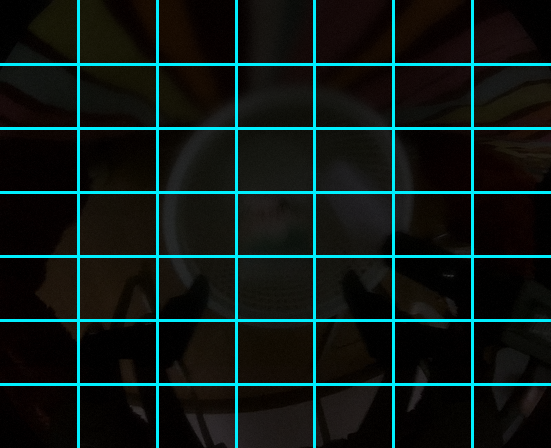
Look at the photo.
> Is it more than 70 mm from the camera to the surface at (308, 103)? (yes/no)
yes
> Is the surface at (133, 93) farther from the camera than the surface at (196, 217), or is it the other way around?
the surface at (196, 217)
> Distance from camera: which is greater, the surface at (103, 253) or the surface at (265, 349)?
the surface at (265, 349)
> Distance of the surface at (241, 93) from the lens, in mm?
139 mm
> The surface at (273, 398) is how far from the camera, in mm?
648 mm
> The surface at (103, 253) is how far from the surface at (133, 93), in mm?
451 mm
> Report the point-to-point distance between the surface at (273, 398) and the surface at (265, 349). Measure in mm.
331 mm
